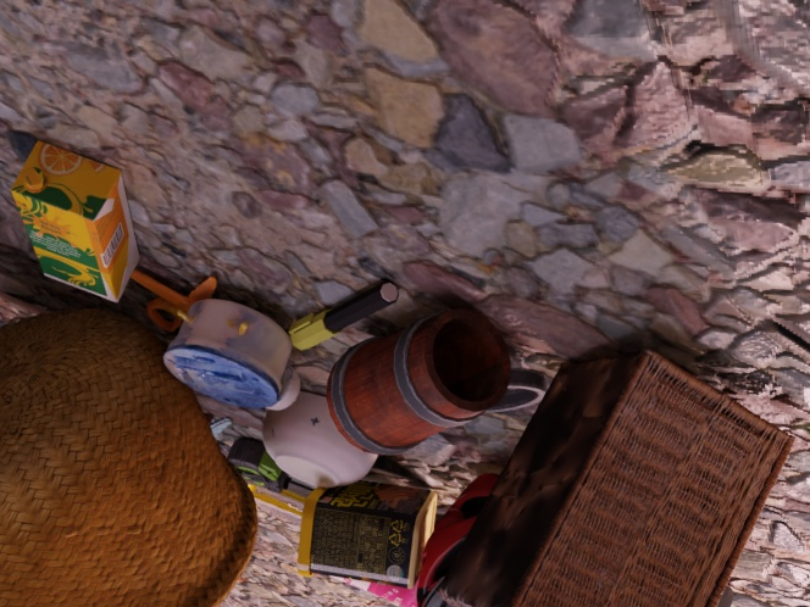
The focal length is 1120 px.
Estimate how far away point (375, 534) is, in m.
0.97
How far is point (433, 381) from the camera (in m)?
0.70
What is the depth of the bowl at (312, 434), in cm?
96.9
